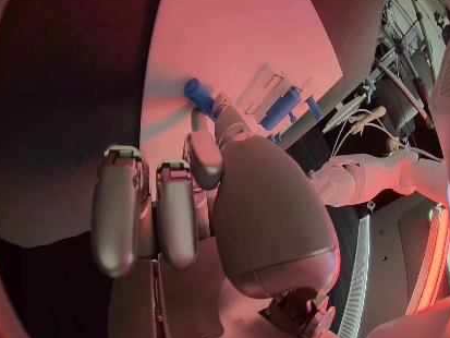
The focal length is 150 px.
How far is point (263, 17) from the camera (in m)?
0.093
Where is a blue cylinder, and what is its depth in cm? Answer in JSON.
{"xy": [284, 105], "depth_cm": 17.4}
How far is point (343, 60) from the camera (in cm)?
22.7
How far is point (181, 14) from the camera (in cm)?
6.7
